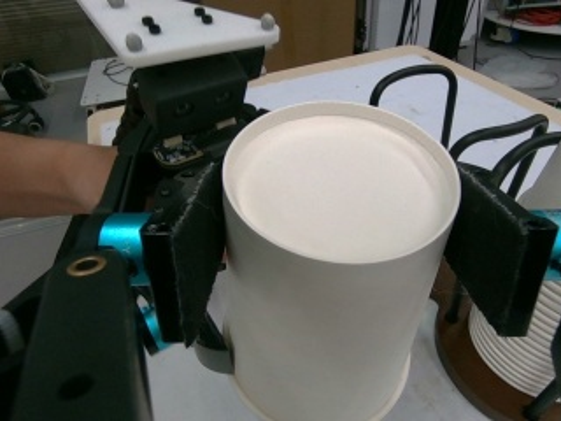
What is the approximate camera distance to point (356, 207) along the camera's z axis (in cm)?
8.4

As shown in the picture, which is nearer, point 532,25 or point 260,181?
point 260,181

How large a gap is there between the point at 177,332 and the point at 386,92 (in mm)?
513

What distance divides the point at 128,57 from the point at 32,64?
2.664m

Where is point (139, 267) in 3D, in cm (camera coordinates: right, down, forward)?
(-2.8, 1.1, 7.8)

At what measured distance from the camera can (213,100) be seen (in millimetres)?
170

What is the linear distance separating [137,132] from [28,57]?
8.616 ft

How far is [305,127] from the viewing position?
10.3 centimetres

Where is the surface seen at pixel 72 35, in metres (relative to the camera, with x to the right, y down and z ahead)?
(-1.198, -1.010, 2.256)

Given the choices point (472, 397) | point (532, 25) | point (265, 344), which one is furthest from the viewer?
point (532, 25)

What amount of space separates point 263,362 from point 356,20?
2188 millimetres

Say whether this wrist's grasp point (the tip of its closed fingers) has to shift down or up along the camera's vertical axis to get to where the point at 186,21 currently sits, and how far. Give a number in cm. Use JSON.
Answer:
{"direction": "up", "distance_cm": 8.1}

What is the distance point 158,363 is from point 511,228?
23.5 cm

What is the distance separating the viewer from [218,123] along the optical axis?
0.607 feet

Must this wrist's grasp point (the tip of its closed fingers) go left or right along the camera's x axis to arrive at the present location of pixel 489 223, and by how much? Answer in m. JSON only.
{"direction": "right", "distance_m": 0.030}

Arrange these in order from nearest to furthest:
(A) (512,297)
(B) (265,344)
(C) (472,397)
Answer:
(A) (512,297) → (B) (265,344) → (C) (472,397)

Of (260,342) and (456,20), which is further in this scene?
(456,20)

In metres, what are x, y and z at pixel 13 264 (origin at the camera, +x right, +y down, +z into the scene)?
(-0.765, 0.153, 1.129)

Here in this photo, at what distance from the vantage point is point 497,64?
2.246 meters

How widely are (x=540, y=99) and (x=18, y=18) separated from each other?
2801 millimetres

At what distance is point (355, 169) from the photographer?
0.304ft

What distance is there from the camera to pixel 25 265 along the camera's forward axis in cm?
111.7

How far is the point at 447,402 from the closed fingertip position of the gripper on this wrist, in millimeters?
167

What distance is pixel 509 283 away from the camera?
0.074 m

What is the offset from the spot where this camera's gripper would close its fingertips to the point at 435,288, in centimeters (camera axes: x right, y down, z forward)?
(9.3, 4.8, 14.8)

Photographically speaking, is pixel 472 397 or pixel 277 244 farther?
pixel 472 397

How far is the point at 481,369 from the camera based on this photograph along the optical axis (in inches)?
8.44
